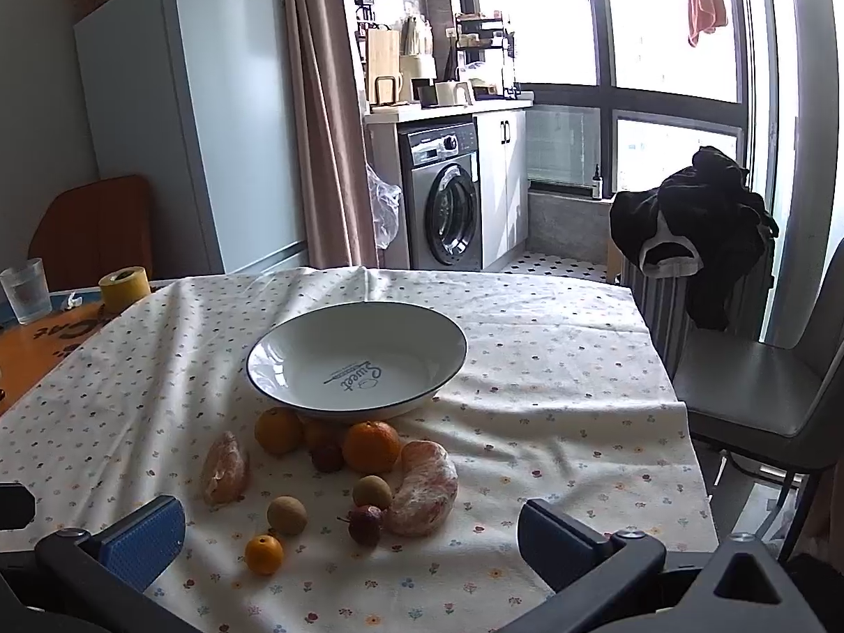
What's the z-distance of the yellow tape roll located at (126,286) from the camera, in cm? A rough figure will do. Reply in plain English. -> 75 cm, roughly.
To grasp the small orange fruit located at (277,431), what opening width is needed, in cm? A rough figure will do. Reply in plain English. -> Just about 4 cm.
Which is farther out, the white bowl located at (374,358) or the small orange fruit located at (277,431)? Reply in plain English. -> The white bowl is the farther one.
